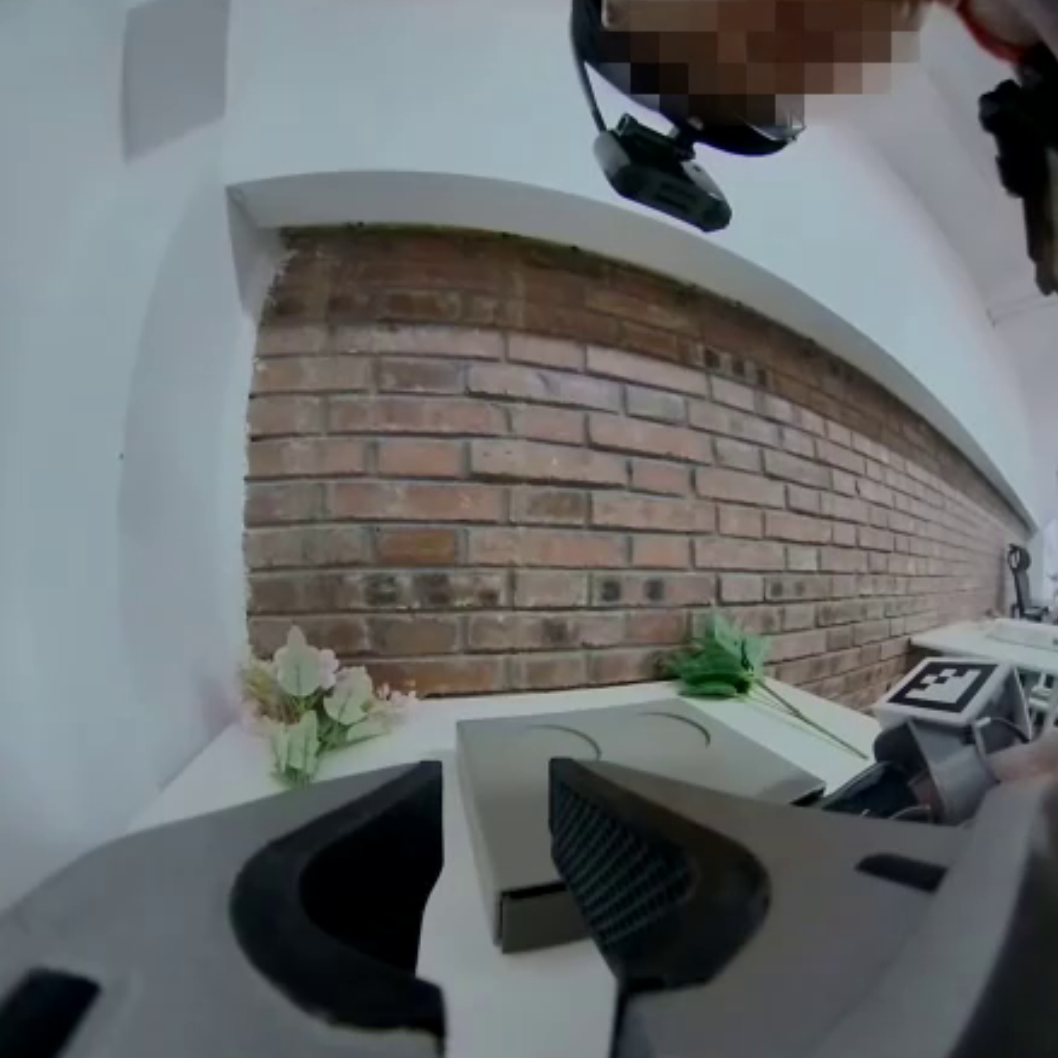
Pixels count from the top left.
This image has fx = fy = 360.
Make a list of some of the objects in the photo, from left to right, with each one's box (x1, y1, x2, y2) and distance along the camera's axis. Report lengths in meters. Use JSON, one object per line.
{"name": "green leafy plant", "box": [239, 628, 415, 785], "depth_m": 0.328}
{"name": "gray cardboard box", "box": [457, 701, 824, 952], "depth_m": 0.256}
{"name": "green leafy plant", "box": [662, 614, 870, 761], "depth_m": 0.465}

